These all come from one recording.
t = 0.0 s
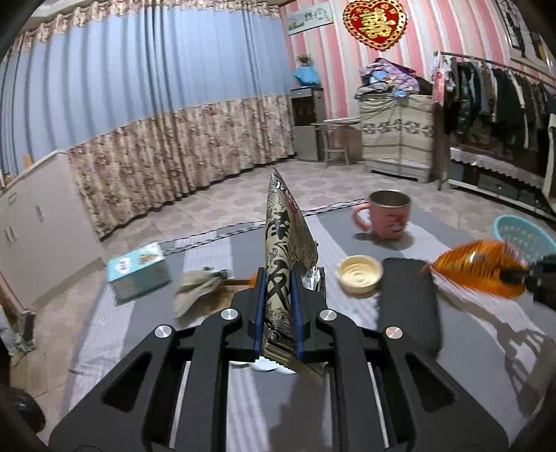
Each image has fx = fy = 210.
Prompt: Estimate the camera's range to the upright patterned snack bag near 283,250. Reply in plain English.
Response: The camera sees the upright patterned snack bag near 283,250 at a depth of 0.12 m.

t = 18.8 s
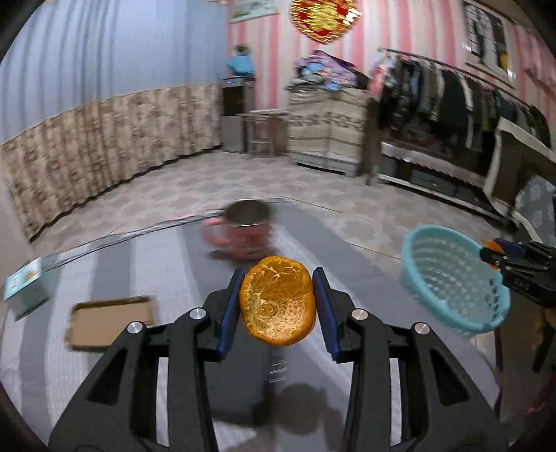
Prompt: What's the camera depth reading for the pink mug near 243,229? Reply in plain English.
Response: The range from the camera to the pink mug near 243,229 is 0.26 m.

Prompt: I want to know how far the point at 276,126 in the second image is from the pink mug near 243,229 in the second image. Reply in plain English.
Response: As the crow flies, the point at 276,126 in the second image to the pink mug near 243,229 in the second image is 2.42 m.

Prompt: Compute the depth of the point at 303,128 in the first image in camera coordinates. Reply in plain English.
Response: The point at 303,128 in the first image is at a depth of 2.67 m.

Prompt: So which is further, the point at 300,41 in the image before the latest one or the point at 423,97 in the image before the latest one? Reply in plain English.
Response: Comparing how far the point at 300,41 in the image before the latest one and the point at 423,97 in the image before the latest one are from the camera, the farther is the point at 300,41 in the image before the latest one.

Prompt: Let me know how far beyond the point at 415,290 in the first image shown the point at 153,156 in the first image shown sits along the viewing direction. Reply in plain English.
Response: The camera's distance to the point at 153,156 in the first image shown is greater than its distance to the point at 415,290 in the first image shown by 1.59 m.

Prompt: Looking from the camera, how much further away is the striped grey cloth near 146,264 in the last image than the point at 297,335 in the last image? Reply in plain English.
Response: Seen from the camera, the striped grey cloth near 146,264 in the last image lies further off than the point at 297,335 in the last image by about 0.19 m.

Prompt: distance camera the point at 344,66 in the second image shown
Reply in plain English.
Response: Along the camera's viewing axis, the point at 344,66 in the second image shown is 1.64 m out.

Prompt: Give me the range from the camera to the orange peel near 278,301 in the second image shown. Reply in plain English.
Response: The distance between the lens and the orange peel near 278,301 in the second image shown is 0.10 m.

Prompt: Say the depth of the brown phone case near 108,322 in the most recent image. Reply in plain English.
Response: From where the picture was taken, the brown phone case near 108,322 in the most recent image is about 0.18 m away.

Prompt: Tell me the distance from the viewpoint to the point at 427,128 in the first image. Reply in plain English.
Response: From the look of it, the point at 427,128 in the first image is 1.47 m from the camera.

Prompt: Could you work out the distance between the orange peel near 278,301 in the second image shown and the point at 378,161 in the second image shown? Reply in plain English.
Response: The distance separating the orange peel near 278,301 in the second image shown and the point at 378,161 in the second image shown is roughly 2.21 m.

